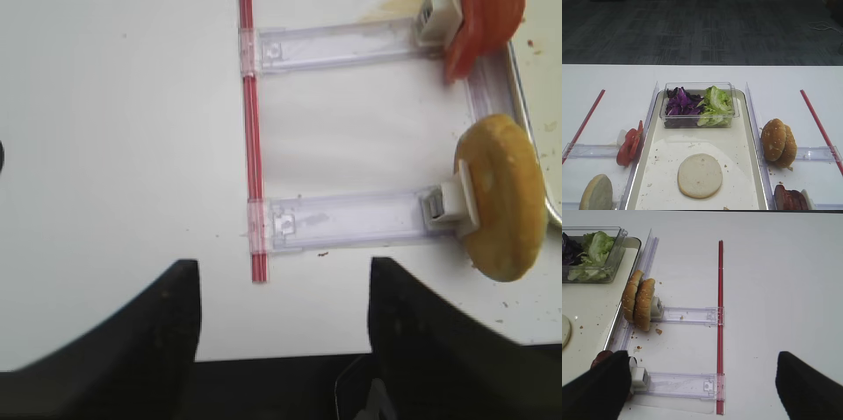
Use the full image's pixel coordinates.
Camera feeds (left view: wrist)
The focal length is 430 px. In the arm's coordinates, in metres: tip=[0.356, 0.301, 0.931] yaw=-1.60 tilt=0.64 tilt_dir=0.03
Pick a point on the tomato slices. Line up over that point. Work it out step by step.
Tomato slices: at (484, 25)
Spot straight below the gripper: (294, 297)
Offset right in the image: about 0.125 m
Offset up in the image: about 0.168 m
Image right, in the arm's axes = (cos(yaw), sin(yaw)) = (cos(-1.60), sin(-1.60)) = (-0.029, -1.000)
Image up, in the arm's axes = (-sin(yaw), cos(yaw)) = (1.000, -0.029)
Move = offset right * image right + offset up * image up = 0.125 * (-0.029, -1.000) + 0.168 * (1.000, -0.029) = (0.164, -0.130) m
Goal = tip + move = (0.356, 0.301) + (0.164, -0.130) = (0.520, 0.171) m
Length of the move = sqrt(0.164^2 + (-0.130)^2) = 0.209 m
Lined up to begin with (within 0.02 m)? 0.209 >= 0.02, so no
